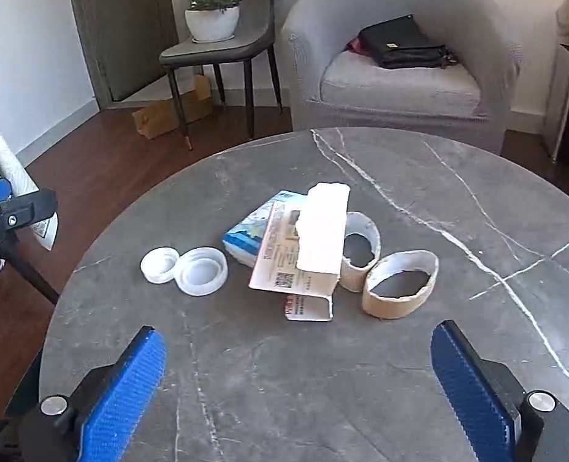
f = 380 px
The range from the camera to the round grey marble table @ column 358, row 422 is 0.182 m.
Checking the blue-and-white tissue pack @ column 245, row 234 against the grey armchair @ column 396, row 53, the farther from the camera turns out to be the grey armchair.
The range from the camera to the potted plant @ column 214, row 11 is 1.232 m.
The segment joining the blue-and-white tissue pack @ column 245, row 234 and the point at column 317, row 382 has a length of 0.123 m.
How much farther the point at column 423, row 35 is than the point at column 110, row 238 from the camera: 0.878 m.
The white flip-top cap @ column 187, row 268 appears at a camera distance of 0.278 m.
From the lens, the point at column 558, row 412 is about 0.060 m away.
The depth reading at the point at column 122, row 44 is 2.168 m.
